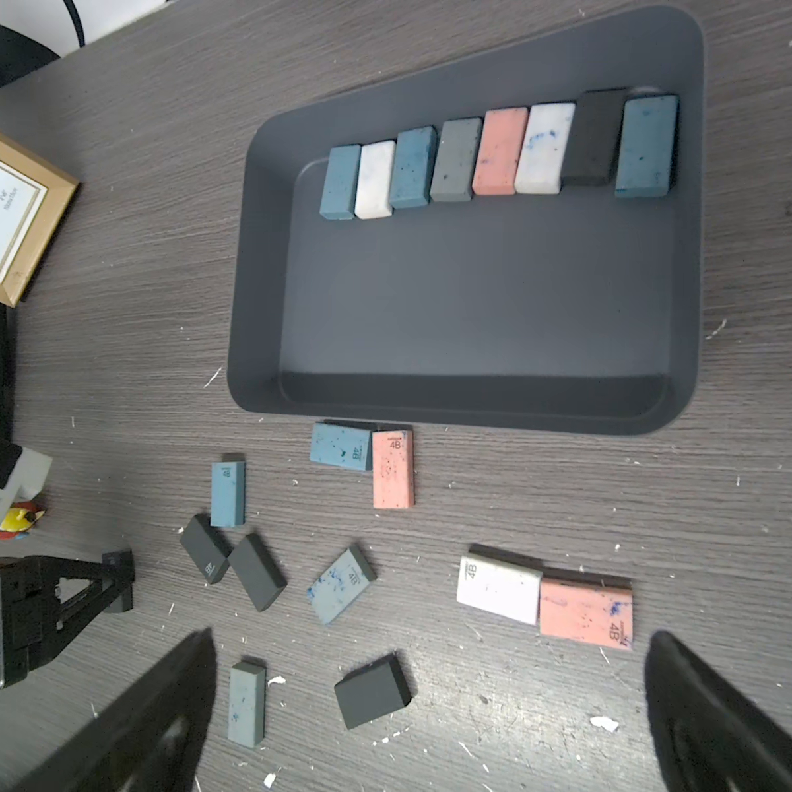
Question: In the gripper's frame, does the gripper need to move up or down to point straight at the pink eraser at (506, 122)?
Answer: up

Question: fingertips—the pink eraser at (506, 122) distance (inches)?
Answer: 10.3 inches

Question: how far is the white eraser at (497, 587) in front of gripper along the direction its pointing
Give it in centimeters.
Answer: 11.2 centimeters

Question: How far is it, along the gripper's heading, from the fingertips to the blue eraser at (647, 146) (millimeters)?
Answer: 193 millimeters

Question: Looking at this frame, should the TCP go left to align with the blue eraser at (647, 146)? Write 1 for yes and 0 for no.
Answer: 0

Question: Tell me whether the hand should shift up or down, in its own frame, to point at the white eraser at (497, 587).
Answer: down

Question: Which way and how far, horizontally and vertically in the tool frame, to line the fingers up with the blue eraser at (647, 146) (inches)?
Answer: right by 4.0 inches; up by 3.7 inches

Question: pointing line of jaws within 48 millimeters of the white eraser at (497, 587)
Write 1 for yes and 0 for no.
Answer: 0

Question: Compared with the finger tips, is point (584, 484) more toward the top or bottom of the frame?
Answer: top

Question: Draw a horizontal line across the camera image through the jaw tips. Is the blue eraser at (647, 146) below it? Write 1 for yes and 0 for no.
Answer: 0

